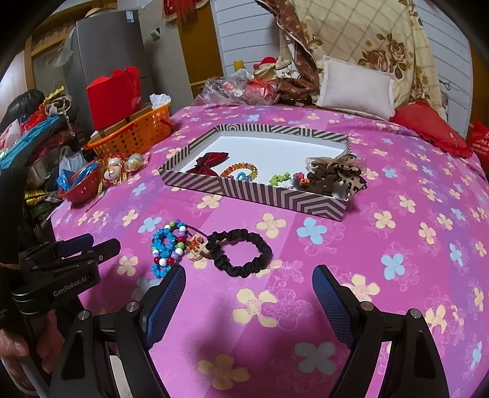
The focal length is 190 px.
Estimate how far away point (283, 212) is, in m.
0.256
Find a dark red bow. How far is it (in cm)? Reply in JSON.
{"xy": [211, 159], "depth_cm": 36.2}
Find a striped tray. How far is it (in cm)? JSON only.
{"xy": [298, 200], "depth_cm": 23.4}
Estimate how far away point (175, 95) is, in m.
1.350
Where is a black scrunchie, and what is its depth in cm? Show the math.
Pixel: (257, 264)
Edge pixels: (214, 262), (262, 238)
Span in the image = √((262 − 214)² + (262 − 238)²) = 54 px
True span ≈ 6.0 cm
Depth = focal length × true span ÷ span in the image = 190 × 6.0 ÷ 54 = 21.1 cm
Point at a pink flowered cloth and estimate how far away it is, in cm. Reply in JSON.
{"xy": [393, 241], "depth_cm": 19.1}
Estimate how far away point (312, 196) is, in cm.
21.8
